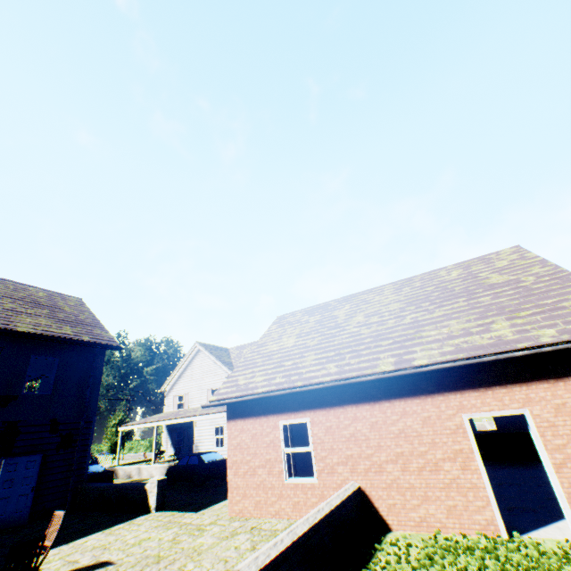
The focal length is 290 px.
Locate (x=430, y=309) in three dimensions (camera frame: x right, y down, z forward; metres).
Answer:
(4.84, 0.79, 9.53)

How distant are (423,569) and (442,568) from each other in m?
0.29

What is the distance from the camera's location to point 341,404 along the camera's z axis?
314 inches

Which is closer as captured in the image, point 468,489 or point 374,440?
point 468,489

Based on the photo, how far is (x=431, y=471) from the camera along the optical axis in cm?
652

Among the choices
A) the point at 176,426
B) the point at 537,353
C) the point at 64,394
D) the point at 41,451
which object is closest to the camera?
the point at 537,353

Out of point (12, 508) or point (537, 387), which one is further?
point (12, 508)

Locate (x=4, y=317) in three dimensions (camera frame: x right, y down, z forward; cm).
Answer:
(-1224, 138, 1241)

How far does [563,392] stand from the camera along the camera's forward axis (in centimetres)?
585

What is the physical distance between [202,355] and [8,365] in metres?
20.6

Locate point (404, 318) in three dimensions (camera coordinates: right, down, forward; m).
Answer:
(4.02, 1.13, 9.64)

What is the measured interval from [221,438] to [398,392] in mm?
18371

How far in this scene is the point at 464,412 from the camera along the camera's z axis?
655cm

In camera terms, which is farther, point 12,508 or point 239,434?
point 12,508

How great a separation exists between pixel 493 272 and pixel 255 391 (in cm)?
924

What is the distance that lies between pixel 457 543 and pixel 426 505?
98 cm

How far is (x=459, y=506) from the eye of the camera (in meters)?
6.09

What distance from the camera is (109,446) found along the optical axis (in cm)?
3809

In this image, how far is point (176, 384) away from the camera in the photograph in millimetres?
32250

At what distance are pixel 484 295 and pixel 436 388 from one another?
3.83m

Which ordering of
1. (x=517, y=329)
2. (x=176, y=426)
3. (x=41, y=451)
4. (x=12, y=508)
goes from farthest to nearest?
1. (x=176, y=426)
2. (x=41, y=451)
3. (x=12, y=508)
4. (x=517, y=329)

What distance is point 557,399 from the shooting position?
5.86 m

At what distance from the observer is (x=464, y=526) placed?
5961mm
